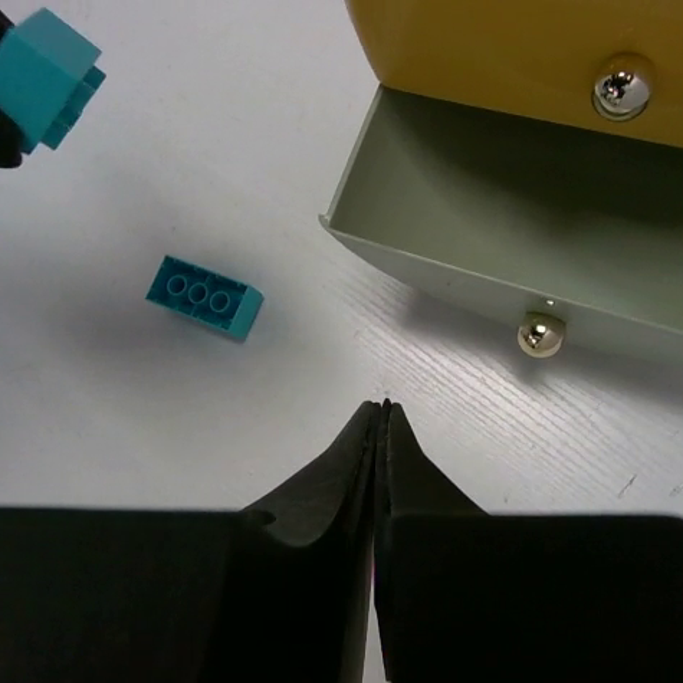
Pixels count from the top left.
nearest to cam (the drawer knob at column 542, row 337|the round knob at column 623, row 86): round knob
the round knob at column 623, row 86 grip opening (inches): 0.8
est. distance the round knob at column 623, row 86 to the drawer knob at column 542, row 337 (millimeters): 108
